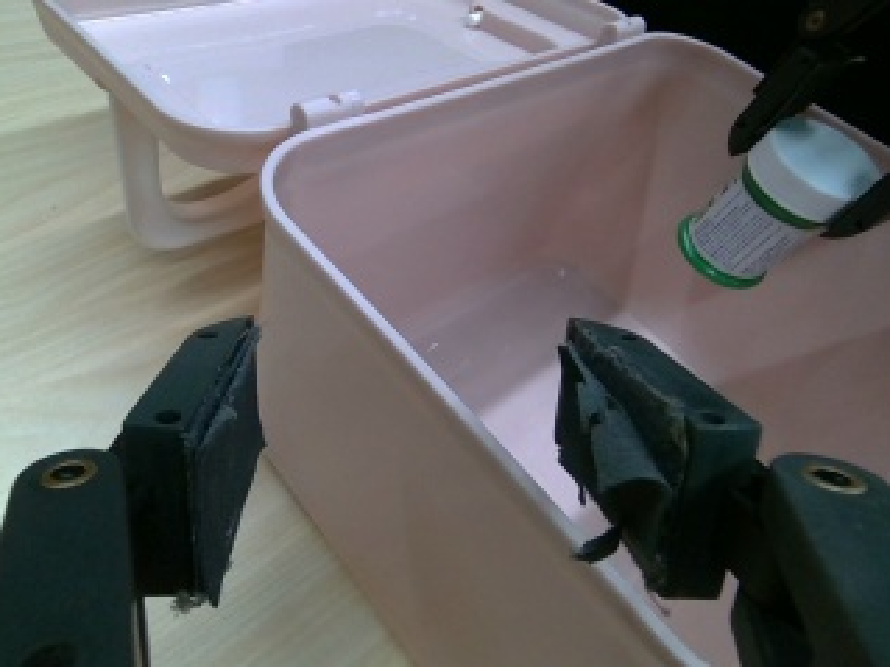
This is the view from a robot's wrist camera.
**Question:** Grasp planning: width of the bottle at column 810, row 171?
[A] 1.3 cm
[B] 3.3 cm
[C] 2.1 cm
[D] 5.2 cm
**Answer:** [B]

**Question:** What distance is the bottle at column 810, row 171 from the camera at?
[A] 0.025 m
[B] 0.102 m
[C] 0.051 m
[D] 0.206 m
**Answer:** [D]

